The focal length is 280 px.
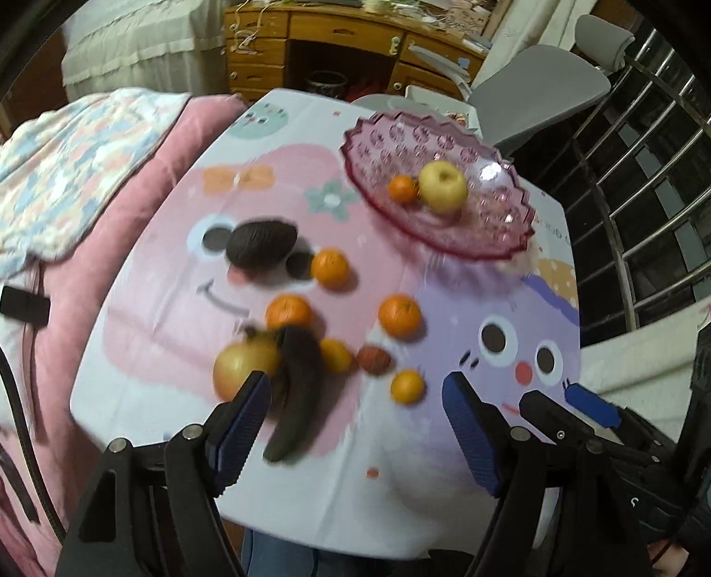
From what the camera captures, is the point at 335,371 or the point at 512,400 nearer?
the point at 335,371

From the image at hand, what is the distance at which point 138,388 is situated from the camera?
223mm

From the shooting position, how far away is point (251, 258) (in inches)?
10.14

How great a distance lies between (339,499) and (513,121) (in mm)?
788

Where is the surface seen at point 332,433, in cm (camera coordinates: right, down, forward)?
(-2.3, 13.9, 24.7)

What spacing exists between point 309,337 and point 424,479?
196mm

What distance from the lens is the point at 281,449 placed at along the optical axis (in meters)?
0.209

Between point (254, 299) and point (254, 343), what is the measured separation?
83mm

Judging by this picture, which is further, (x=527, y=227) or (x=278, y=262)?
(x=527, y=227)

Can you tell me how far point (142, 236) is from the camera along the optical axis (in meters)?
0.291

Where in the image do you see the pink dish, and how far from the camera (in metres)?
[493, 242], 0.329 metres

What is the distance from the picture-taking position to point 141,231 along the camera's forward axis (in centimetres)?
46.2

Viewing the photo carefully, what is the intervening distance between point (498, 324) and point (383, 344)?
15.8cm

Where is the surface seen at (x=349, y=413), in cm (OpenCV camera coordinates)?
(-0.5, 12.2, 25.8)

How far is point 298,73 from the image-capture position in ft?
3.769

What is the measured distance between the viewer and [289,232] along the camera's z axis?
28.5cm

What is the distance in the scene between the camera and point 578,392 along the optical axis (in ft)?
0.551

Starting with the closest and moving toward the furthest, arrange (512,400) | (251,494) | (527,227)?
(251,494), (512,400), (527,227)

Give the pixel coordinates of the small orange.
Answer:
(406, 385)
